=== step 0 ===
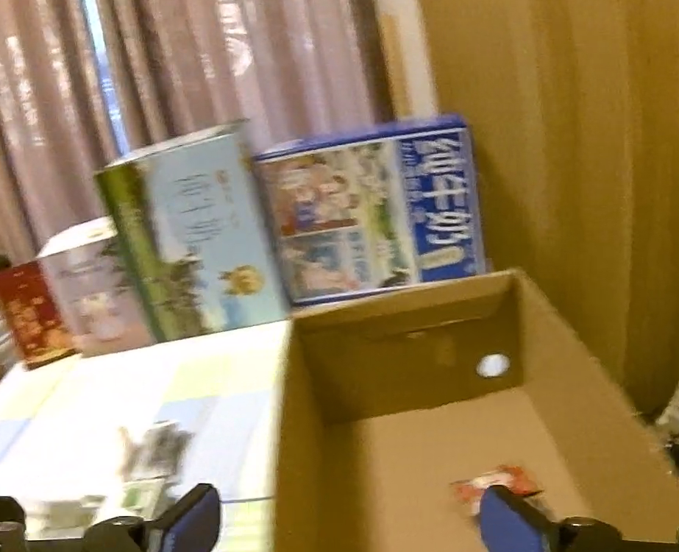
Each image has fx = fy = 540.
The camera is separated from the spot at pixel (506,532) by 0.103 meters.
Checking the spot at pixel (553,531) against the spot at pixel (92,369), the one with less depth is the spot at pixel (553,531).
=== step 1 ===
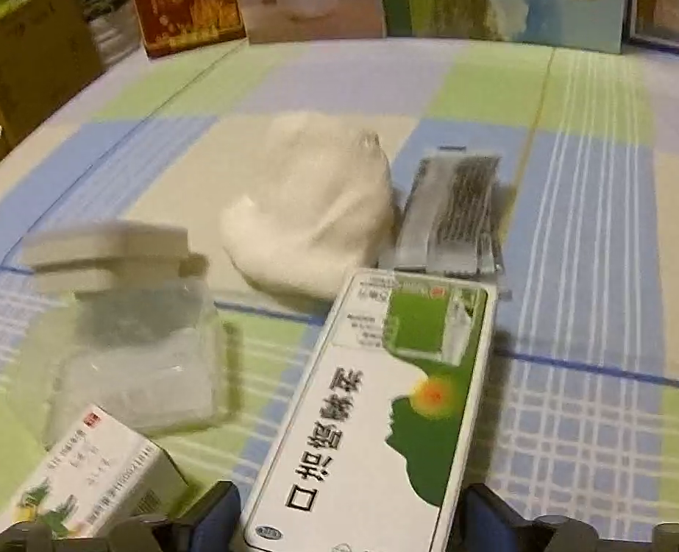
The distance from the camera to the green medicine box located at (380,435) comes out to 0.150 meters.
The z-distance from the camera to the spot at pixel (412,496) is 0.134 meters.
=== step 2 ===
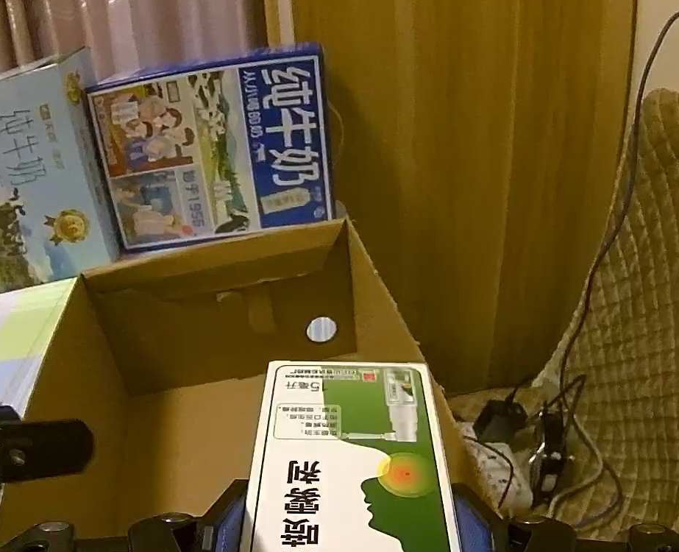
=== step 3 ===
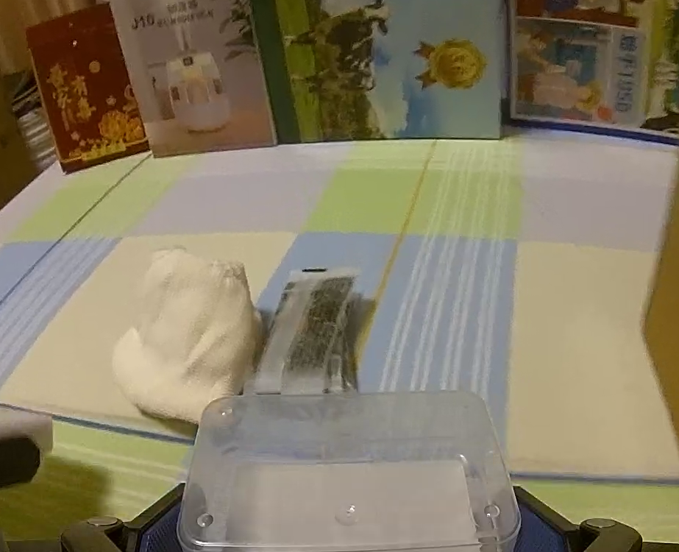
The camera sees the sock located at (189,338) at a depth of 0.252 meters.
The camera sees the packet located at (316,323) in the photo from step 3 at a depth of 0.263 meters.
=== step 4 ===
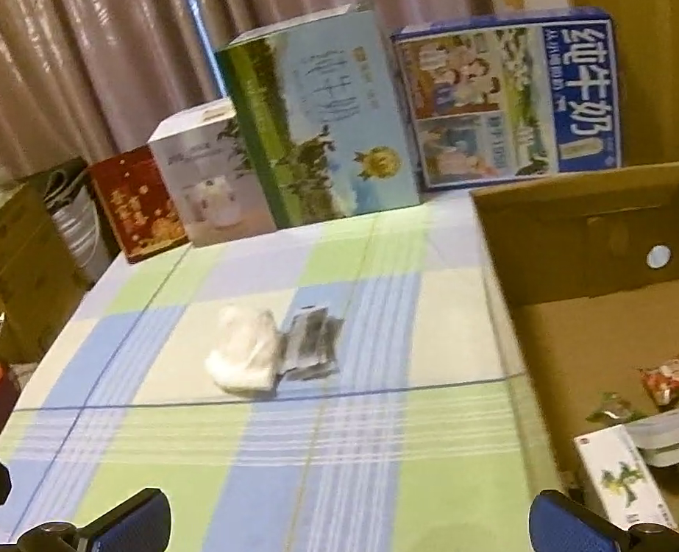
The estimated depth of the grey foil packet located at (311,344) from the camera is 0.511 meters.
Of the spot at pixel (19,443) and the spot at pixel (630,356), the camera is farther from the spot at pixel (19,443).
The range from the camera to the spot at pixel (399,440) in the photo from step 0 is 0.493 meters.
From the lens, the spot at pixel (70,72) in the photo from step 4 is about 1.540 meters away.
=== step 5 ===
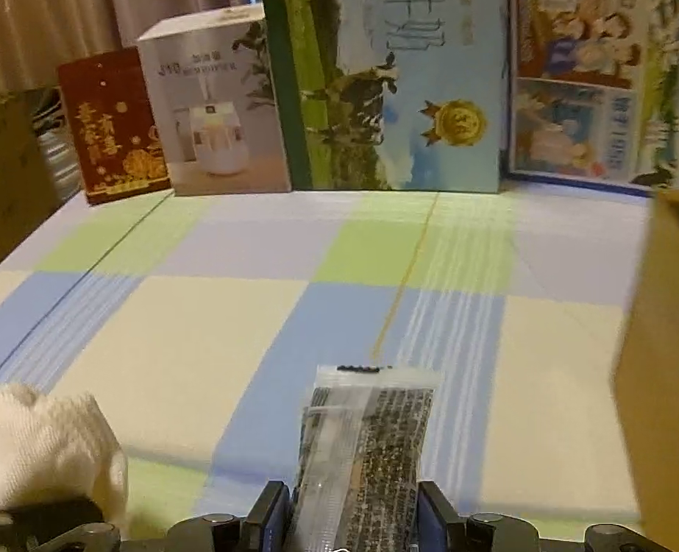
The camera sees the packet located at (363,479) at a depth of 0.131 meters.
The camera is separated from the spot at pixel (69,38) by 1.435 meters.
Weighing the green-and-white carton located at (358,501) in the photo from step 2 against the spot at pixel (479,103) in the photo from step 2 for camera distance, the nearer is the green-and-white carton located at (358,501) in the photo from step 2.
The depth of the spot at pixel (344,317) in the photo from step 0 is 0.487 meters.
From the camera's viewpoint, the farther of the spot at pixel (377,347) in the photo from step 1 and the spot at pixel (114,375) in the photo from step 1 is the spot at pixel (114,375) in the photo from step 1.
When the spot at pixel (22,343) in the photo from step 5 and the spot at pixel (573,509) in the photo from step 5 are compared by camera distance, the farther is the spot at pixel (22,343) in the photo from step 5.
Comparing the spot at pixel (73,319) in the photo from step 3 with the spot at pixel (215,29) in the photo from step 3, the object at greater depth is the spot at pixel (215,29) in the photo from step 3.
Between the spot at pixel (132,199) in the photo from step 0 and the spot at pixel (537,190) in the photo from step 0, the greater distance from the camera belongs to the spot at pixel (537,190) in the photo from step 0.
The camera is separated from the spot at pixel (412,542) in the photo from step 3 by 0.102 meters.
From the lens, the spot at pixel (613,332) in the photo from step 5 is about 0.334 meters away.
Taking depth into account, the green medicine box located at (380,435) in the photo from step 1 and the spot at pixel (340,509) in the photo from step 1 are 0.025 meters apart.
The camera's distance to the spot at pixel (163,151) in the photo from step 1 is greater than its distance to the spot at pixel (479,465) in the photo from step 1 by 0.195 meters.
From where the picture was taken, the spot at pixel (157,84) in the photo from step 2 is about 0.581 meters away.
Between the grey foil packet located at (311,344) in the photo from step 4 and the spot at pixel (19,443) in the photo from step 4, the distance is 0.363 meters.
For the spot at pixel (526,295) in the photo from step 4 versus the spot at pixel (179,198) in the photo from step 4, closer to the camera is the spot at pixel (526,295) in the photo from step 4.
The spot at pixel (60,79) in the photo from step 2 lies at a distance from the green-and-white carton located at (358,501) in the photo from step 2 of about 0.577 meters.
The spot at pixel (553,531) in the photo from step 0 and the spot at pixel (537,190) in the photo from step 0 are 0.779 meters apart.
